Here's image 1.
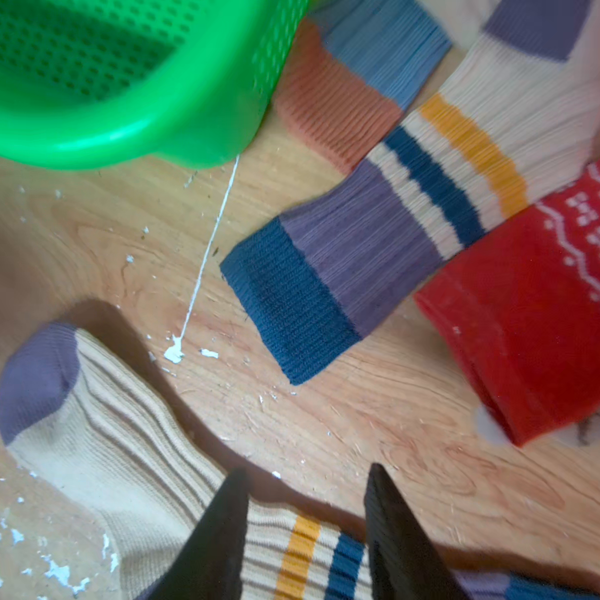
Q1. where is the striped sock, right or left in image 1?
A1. right

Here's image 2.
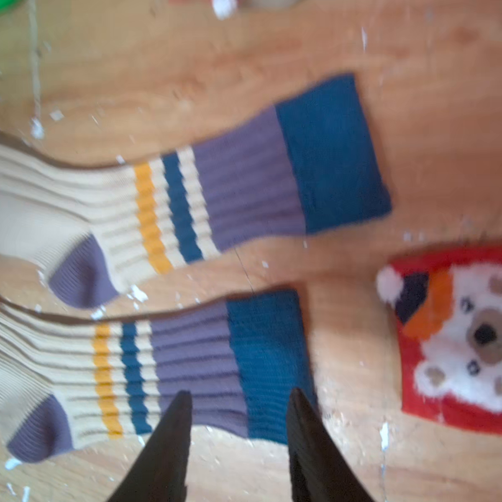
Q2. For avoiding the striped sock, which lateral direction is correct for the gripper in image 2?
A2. right

